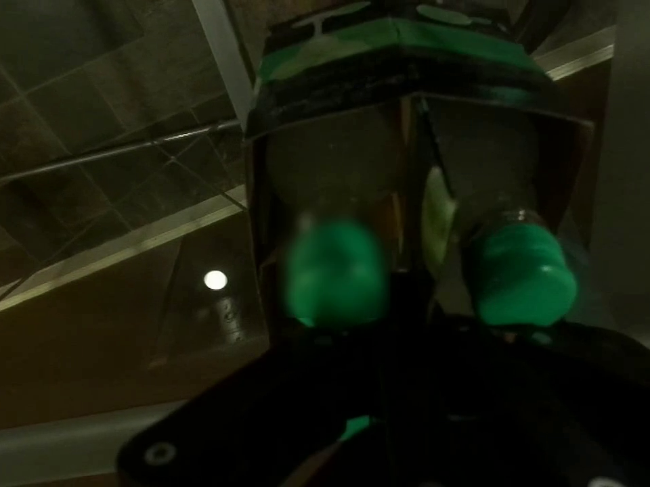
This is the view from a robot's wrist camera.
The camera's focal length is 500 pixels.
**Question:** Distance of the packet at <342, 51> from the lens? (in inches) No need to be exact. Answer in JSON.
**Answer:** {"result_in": 7}

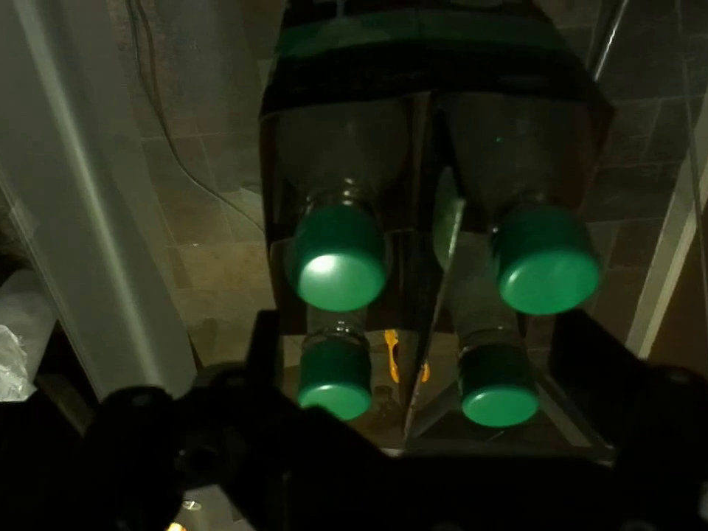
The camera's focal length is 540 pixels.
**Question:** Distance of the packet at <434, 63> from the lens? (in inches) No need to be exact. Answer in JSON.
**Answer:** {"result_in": 7}

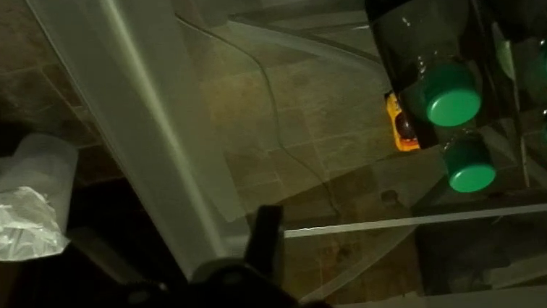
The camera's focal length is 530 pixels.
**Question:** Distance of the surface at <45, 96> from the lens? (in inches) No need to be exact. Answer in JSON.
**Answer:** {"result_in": 61}

